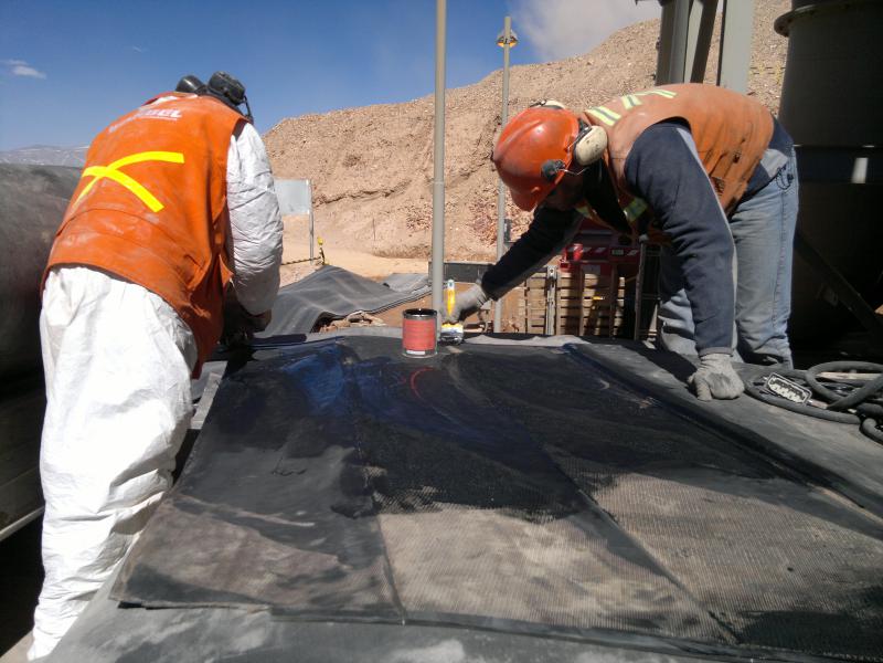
- Estimate the gray work glove at (715, 378)'s real width, not how big it looks in the image. Answer in a sentence.
- The real-world width of the gray work glove at (715, 378) is close to 0.1 m.
- I'm about to grab the orange hard hat at (535, 151). How wide is it? Answer in a sentence.
- For the orange hard hat at (535, 151), the width is 0.2 m.
